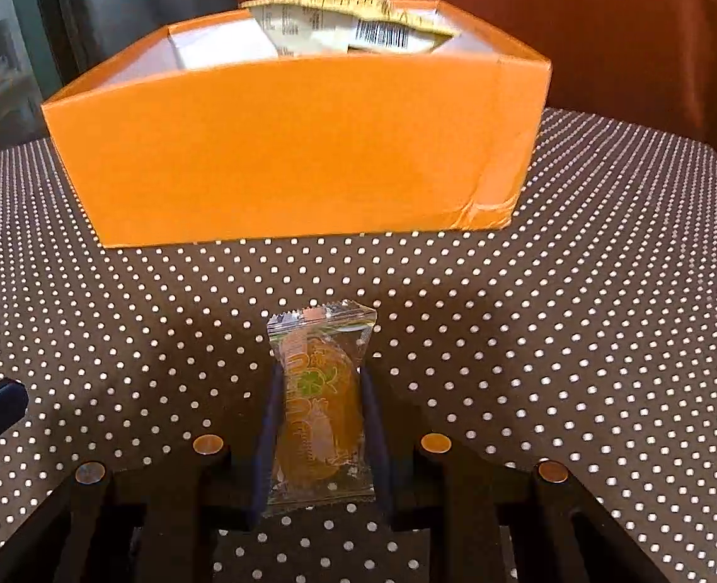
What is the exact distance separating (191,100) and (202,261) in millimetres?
98

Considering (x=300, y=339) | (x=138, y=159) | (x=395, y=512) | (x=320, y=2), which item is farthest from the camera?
(x=320, y=2)

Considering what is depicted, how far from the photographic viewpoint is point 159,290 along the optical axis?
20.6cm

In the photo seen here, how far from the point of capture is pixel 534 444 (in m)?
0.148

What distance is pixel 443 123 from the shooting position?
179 millimetres

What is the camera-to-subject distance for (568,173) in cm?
28.8

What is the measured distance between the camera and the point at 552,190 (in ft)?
0.890

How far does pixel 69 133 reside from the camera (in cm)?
15.9

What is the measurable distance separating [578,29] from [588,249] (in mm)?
281

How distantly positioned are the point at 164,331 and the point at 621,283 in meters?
0.272

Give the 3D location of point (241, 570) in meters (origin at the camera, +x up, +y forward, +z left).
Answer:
(-0.105, 0.114, 0.040)

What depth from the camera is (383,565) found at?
4.65 inches

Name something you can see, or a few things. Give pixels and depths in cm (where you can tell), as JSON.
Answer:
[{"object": "yellowish printed wrapper", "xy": [354, 23], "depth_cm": 21.5}, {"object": "small clear-wrapped orange snack", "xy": [318, 417]}, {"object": "orange box", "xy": [296, 154], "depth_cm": 18.8}]

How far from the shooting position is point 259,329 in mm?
189

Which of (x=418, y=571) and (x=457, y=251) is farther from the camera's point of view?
(x=457, y=251)

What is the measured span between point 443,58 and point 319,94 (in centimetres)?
6.1

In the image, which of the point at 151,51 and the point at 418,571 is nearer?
the point at 418,571

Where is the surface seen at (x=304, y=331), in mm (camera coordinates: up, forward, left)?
(-13, 121, 17)
